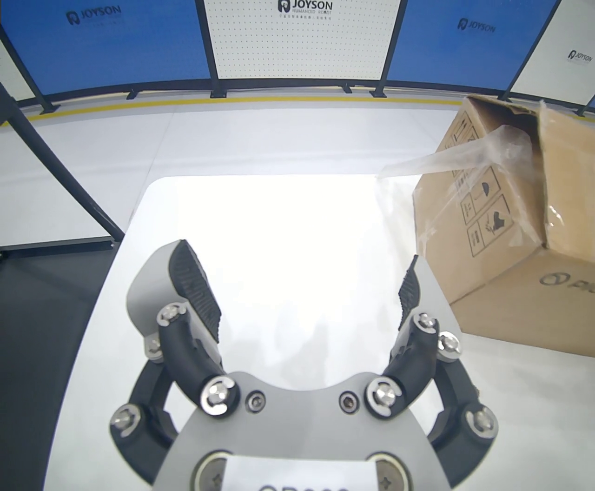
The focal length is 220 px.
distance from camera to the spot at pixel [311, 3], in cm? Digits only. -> 148.2
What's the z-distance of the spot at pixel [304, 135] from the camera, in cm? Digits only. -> 156.2
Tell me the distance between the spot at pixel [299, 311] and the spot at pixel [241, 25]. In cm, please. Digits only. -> 217.2
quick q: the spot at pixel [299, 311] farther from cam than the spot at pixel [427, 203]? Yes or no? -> No
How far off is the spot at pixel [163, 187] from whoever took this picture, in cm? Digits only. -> 36.6
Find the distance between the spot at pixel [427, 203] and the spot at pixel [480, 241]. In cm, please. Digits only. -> 14.2
